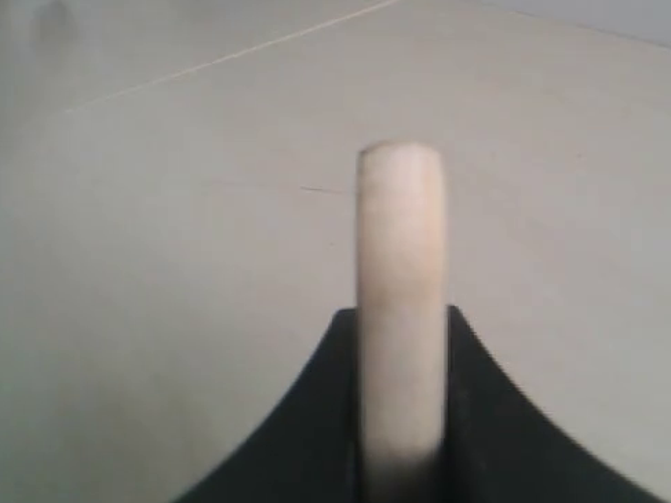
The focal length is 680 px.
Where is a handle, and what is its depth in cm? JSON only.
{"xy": [403, 219], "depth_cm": 8.1}
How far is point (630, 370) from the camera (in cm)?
31.8
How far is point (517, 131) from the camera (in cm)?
53.9
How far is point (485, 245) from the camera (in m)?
0.416
